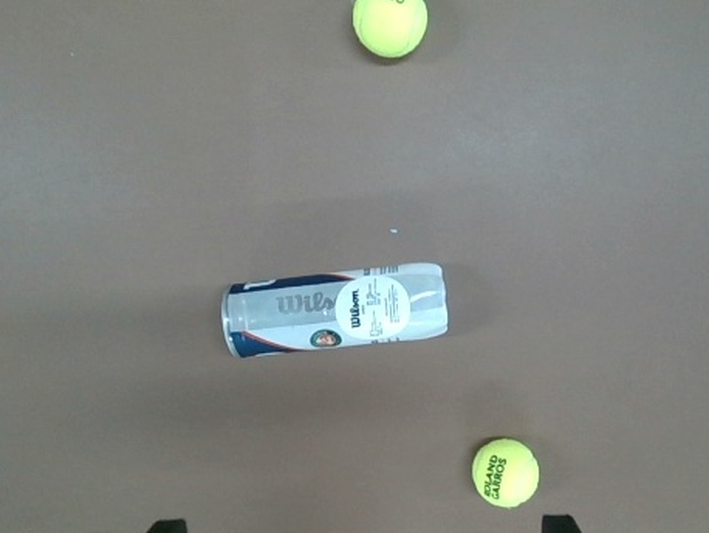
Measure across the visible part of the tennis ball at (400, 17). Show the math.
Actual size ≈ 6.6 cm
Edges: (353, 17), (426, 17)
Size in pixels = 426 - 353 = 73 px
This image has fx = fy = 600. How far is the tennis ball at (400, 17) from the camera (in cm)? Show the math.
Distance = focal length × actual size / size in pixels = 600 × 6.6 / 73 = 54.2 cm
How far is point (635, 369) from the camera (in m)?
0.636
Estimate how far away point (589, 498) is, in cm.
66.2
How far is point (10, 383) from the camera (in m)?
0.650
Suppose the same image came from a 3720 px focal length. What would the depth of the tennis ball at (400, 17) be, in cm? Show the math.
Distance = focal length × actual size / size in pixels = 3720 × 6.6 / 73 = 336.3 cm
